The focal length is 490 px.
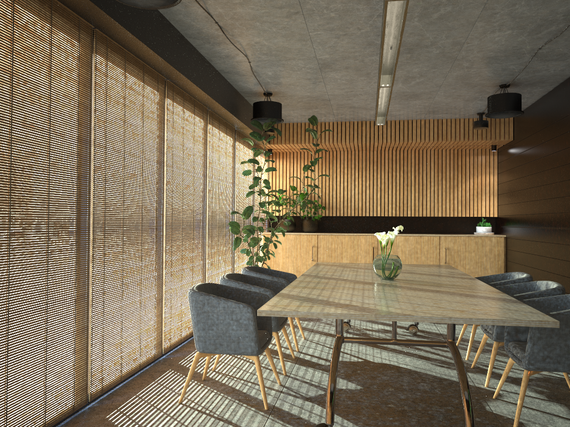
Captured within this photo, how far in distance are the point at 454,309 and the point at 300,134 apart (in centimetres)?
701

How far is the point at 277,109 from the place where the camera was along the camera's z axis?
7.52 metres

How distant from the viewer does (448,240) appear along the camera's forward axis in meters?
9.88

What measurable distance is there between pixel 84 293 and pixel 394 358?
3.35 meters

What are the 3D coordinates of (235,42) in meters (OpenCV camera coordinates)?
(-0.55, -1.90, 5.49)

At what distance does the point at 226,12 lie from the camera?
4703 millimetres

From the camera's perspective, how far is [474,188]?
34.1 ft

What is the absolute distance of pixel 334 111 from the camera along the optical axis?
8.87 meters

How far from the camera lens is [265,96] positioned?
7683mm

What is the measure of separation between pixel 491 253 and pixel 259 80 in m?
5.87

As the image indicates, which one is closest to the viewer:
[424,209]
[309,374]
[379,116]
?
[309,374]

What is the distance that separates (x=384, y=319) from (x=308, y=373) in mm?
2073

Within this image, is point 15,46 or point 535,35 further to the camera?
point 535,35

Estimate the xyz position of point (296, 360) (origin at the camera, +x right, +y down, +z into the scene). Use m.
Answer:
(0.13, 1.59, 5.36)

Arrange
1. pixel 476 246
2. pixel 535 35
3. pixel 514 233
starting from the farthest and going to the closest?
pixel 476 246
pixel 514 233
pixel 535 35

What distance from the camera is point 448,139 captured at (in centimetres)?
940

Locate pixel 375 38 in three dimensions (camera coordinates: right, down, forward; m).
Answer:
(0.98, -1.90, 5.33)

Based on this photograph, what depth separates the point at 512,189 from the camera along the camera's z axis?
9280 mm

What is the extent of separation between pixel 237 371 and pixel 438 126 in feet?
21.3

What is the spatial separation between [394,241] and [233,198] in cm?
369

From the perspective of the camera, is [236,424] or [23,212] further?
[236,424]

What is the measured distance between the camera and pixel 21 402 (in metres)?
3.19

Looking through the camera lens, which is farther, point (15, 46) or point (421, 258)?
point (421, 258)
